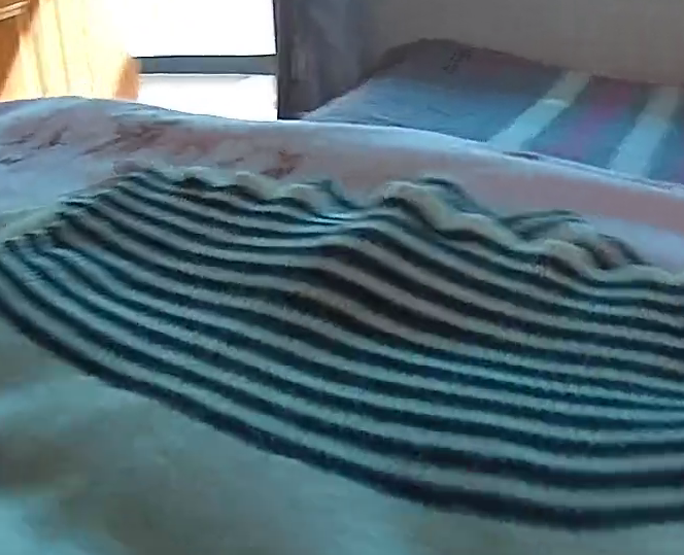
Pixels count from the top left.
[INFO] Euclidean the surface at (505, 366)–the surface at (593, 476): 5.6 centimetres.
[INFO] Euclidean the surface at (661, 9)–the surface at (238, 244): 163.4 centimetres.
[INFO] Euclidean the surface at (185, 274)–the surface at (396, 307): 9.0 centimetres.
[INFO] the surface at (185, 274) camera range: 29.8 centimetres.
[INFO] the surface at (661, 9) camera range: 161.5 centimetres.
